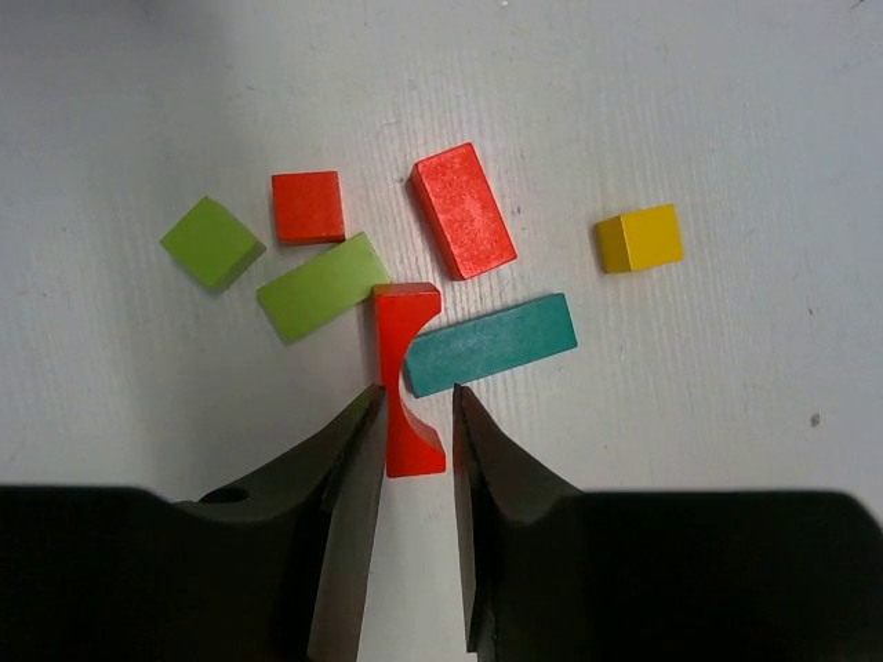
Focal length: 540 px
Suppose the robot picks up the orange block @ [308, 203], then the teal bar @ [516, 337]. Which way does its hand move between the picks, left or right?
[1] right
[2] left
1

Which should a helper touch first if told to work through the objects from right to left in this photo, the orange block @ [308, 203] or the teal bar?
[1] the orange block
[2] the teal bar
2

